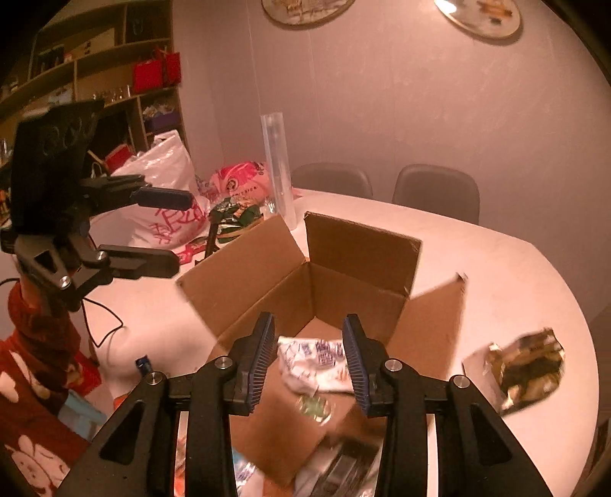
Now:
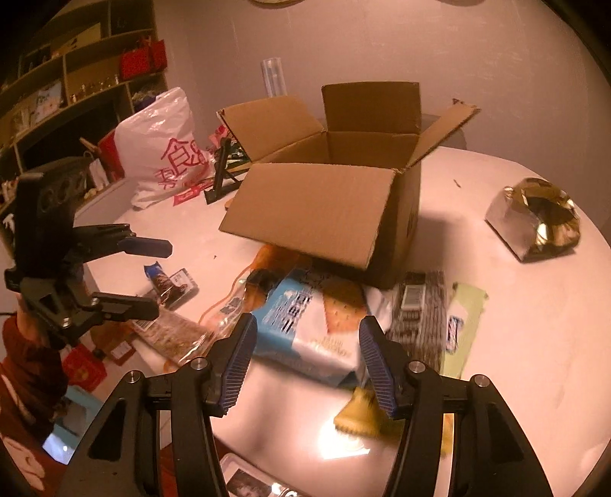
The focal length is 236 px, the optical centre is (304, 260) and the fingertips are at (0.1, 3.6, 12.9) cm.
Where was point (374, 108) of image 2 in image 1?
[363, 256]
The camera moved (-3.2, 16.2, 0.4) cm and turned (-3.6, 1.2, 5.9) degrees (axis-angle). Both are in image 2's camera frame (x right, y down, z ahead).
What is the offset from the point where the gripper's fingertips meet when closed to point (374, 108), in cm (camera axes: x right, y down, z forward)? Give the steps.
Same point in image 1: (363, 256)
Lens distortion: too large to triangulate
Estimated depth ~ 24.0 cm
Right of the camera ~ 8.7 cm
Down from the camera ~ -18.9 cm
Offset = (right, down, depth) - fingertips = (8.7, -18.9, 24.0) - (0.1, 3.6, 12.9) = (8.6, -22.5, 11.1) cm
Between the fingers? no
